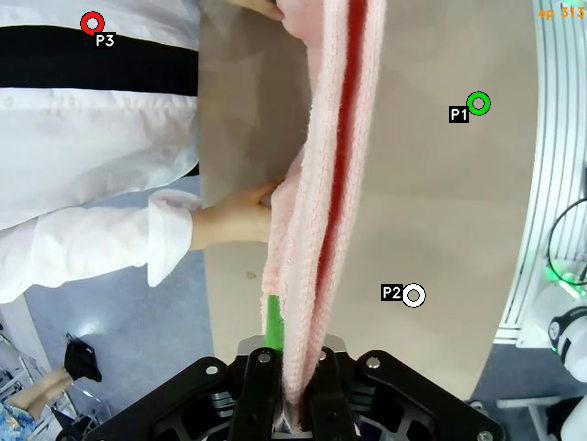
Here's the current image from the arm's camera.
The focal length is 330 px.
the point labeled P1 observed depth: 45 centimetres
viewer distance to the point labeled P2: 57 centimetres
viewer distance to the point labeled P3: 32 centimetres
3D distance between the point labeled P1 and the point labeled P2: 35 centimetres
